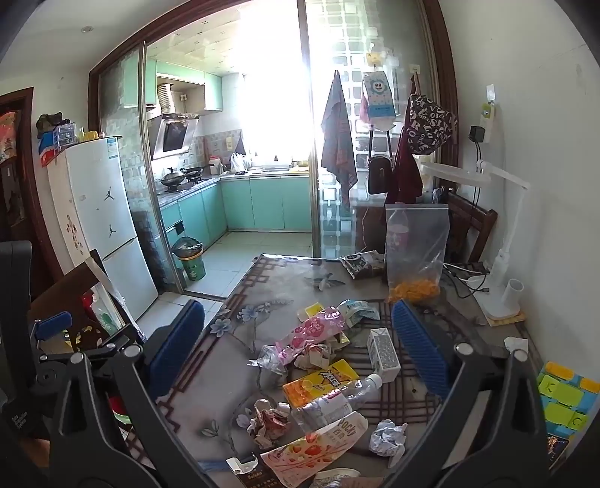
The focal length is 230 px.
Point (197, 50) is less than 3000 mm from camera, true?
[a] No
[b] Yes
[b]
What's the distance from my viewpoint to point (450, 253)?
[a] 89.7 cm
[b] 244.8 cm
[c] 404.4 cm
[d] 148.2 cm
[a]
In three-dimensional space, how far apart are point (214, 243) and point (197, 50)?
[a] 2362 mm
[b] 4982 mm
[a]
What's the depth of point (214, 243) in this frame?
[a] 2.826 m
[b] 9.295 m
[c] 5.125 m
[a]
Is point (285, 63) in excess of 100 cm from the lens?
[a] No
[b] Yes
[b]
